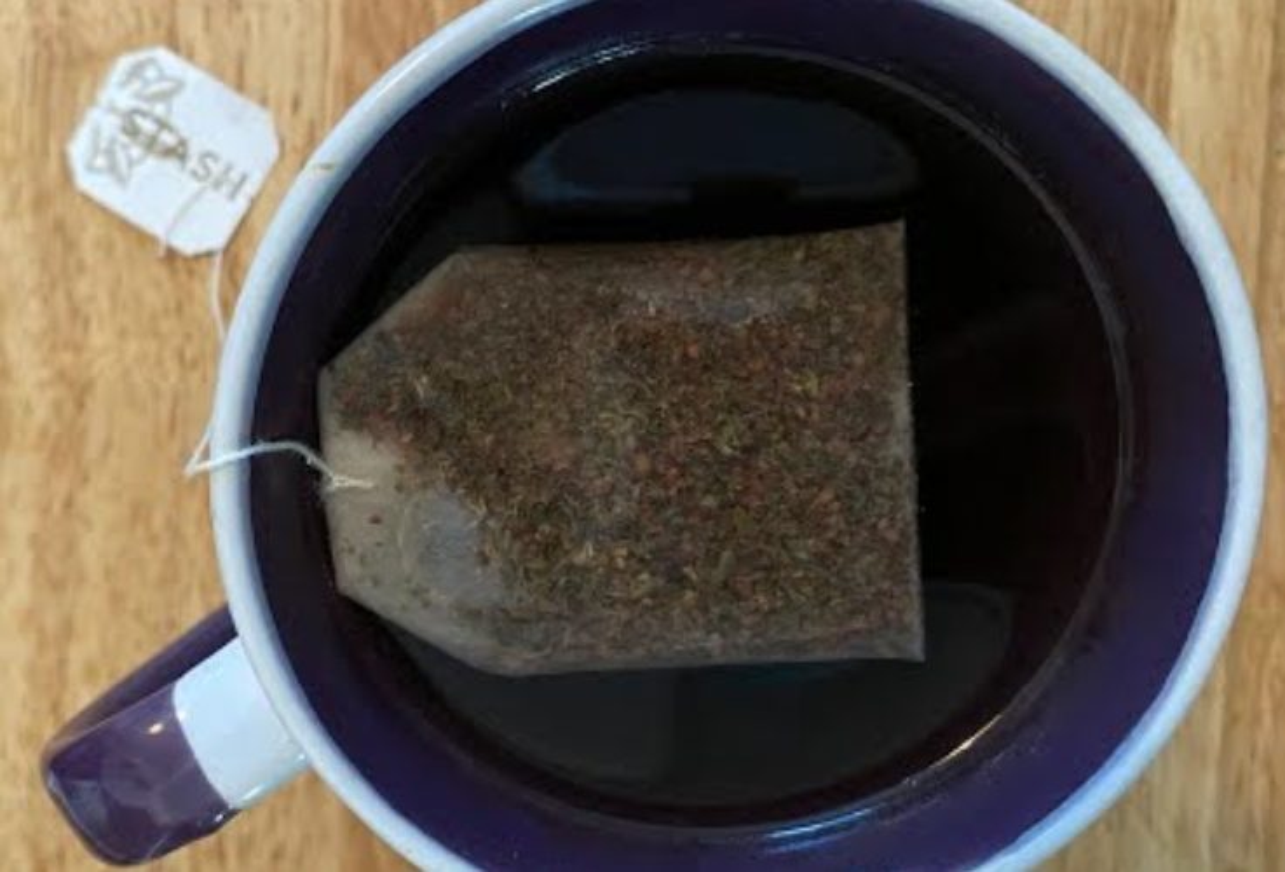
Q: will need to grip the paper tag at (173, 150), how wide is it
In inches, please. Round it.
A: 1 in
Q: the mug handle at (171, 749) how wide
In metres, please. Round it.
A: 0.02 m
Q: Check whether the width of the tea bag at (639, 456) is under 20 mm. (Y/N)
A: N
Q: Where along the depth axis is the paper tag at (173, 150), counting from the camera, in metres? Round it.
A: 0.38 m
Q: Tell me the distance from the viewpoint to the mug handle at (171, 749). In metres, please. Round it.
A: 0.32 m
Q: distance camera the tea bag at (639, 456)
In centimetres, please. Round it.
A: 35 cm
